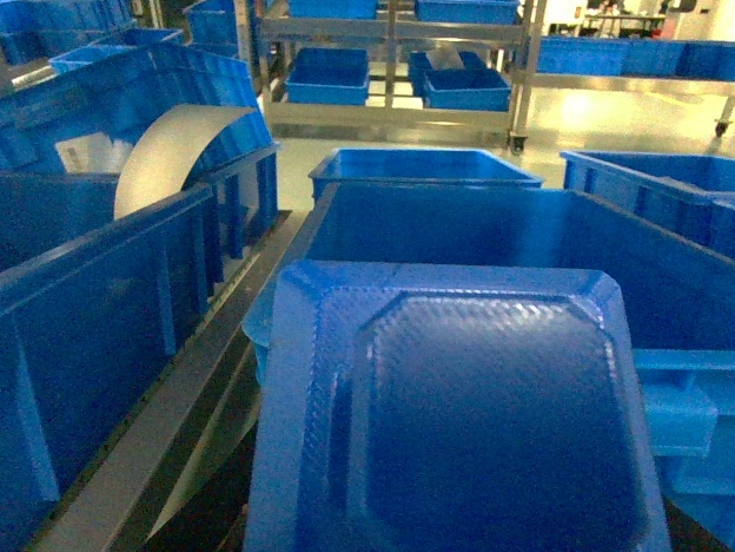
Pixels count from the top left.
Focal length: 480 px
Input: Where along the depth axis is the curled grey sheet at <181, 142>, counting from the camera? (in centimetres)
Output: About 53.6 centimetres.
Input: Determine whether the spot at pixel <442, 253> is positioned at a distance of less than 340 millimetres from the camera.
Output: No.
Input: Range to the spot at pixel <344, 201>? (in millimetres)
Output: About 600 millimetres.
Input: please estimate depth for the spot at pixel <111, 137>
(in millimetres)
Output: About 601 millimetres.
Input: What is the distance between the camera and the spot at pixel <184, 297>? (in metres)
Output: About 0.524 metres.
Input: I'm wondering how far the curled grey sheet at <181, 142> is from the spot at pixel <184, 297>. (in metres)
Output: About 0.173 metres.
